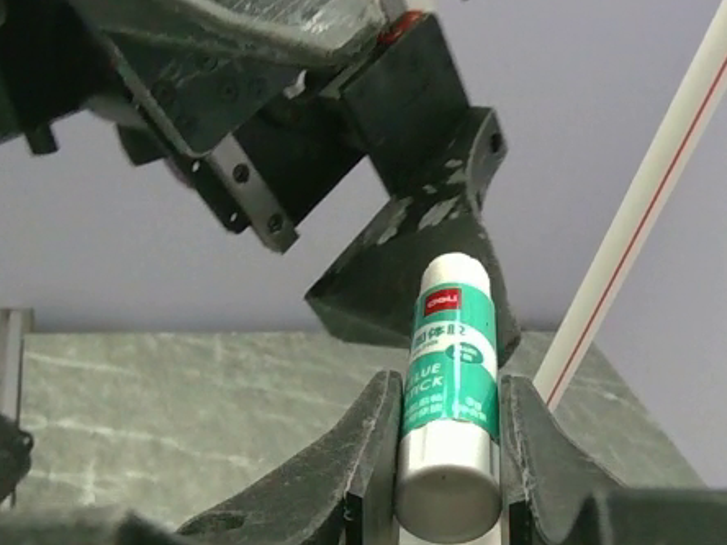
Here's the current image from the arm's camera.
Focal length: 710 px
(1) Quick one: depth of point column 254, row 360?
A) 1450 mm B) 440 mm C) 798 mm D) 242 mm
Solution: C
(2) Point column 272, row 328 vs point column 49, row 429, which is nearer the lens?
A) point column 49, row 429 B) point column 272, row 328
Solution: A
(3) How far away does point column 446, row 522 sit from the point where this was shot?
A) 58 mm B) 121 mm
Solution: B
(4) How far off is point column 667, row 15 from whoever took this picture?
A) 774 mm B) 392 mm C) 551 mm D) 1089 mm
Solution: A
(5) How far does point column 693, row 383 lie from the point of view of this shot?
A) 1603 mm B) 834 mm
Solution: B
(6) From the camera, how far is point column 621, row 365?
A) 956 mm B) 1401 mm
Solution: A
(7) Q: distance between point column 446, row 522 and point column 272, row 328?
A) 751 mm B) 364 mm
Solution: A
